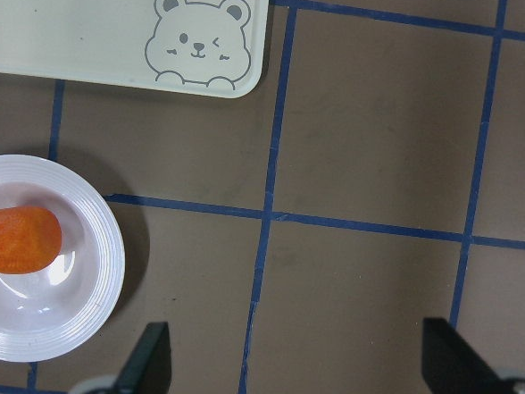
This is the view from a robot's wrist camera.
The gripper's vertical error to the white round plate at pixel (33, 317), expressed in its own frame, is 12.5 cm down.
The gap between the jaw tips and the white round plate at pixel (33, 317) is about 41.9 cm.
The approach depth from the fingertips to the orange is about 24.1 cm.
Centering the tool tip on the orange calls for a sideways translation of 24.9 cm to the left.
